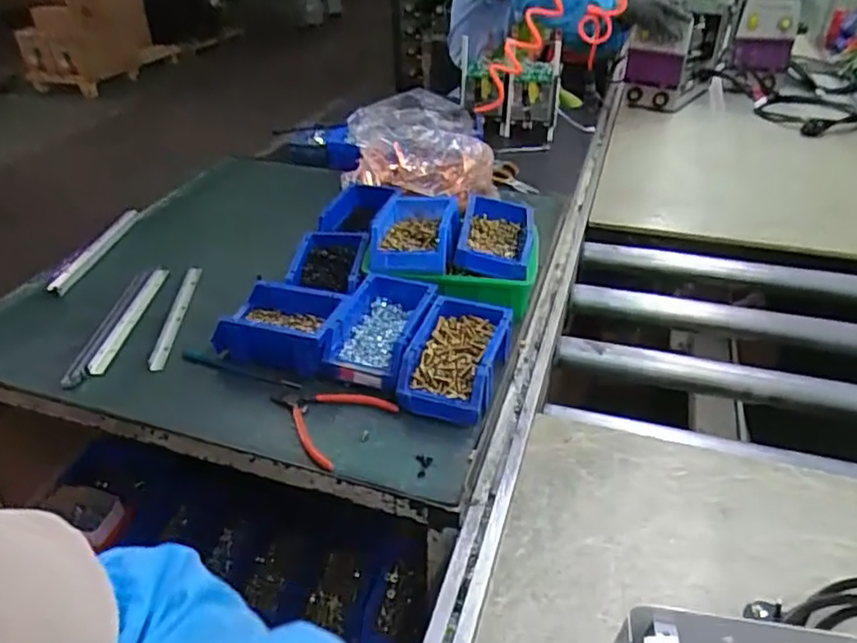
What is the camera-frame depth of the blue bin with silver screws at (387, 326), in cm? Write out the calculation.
Opposite edges: (398, 278), (350, 383)
Real size across the view ≈ 15.3 cm
Size in the image = √((398 − 350)² + (383 − 278)²) = 115 px
Focal length ≈ 630 px
Distance from the camera = focal length × real size / size in the image = 630 × 15.3 / 115 = 83.8 cm
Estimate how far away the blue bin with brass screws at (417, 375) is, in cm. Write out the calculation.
Opposite edges: (469, 301), (439, 420)
Real size across the view ≈ 15.2 cm
Size in the image = √((469 − 439)² + (420 − 301)²) = 123 px
Distance from the camera = focal length × real size / size in the image = 630 × 15.2 / 123 = 77.9 cm
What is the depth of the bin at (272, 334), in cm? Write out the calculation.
Opposite edges: (214, 329), (323, 353)
Real size across the view ≈ 14.8 cm
Size in the image = √((323 − 214)² + (353 − 329)²) = 112 px
Distance from the camera = focal length × real size / size in the image = 630 × 14.8 / 112 = 83.2 cm
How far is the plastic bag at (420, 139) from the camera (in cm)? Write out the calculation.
Opposite edges: (347, 125), (494, 155)
Real size across the view ≈ 28.1 cm
Size in the image = √((494 − 347)² + (155 − 125)²) = 150 px
Distance from the camera = focal length × real size / size in the image = 630 × 28.1 / 150 = 118.0 cm
